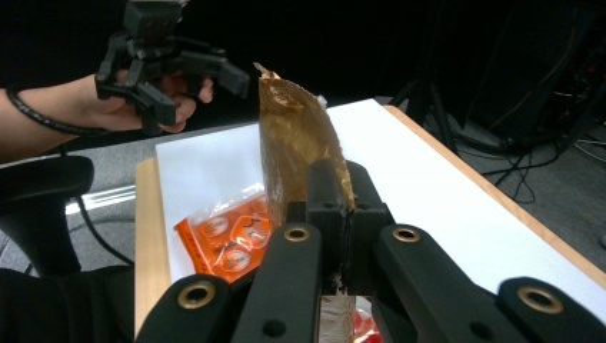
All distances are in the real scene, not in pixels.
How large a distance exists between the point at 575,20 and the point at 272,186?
1.473 m

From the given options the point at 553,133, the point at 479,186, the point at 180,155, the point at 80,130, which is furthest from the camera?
the point at 553,133

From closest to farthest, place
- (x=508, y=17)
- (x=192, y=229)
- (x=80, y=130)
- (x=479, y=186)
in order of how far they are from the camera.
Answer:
(x=80, y=130)
(x=192, y=229)
(x=479, y=186)
(x=508, y=17)

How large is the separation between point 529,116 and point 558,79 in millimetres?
196

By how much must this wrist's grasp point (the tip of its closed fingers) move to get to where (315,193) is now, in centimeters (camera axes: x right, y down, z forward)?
(-0.5, 0.0, -2.6)

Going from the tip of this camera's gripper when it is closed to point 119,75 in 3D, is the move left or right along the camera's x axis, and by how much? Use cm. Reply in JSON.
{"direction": "left", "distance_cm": 18.0}

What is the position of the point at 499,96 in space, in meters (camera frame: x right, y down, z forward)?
(0.892, -0.337, 1.396)

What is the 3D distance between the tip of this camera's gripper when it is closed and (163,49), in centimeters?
27.0

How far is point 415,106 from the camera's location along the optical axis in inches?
65.19

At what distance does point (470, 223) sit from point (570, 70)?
4.746 feet

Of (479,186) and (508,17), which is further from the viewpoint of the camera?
(508,17)

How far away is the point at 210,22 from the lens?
111.6 cm

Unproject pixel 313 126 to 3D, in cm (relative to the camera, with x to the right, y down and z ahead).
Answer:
(0.4, -1.7, 11.6)

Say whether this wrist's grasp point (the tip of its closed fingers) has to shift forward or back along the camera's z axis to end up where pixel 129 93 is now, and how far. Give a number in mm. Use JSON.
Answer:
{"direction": "forward", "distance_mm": 150}

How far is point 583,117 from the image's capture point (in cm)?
137.2

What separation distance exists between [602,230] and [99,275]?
1683 millimetres

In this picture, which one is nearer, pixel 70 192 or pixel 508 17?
pixel 70 192

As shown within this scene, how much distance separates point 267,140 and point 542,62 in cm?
152.6

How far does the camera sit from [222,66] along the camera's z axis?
1.093 ft

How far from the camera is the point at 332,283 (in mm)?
85

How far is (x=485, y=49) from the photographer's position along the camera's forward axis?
4.286 ft

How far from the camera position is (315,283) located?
5.7 centimetres

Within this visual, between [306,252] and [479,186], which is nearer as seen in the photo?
[306,252]

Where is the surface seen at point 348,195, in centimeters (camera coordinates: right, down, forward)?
(1.3, 0.7, 8.6)

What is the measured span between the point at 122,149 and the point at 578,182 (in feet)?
7.311

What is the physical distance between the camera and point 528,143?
1.521 metres

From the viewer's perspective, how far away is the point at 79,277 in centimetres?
43.9
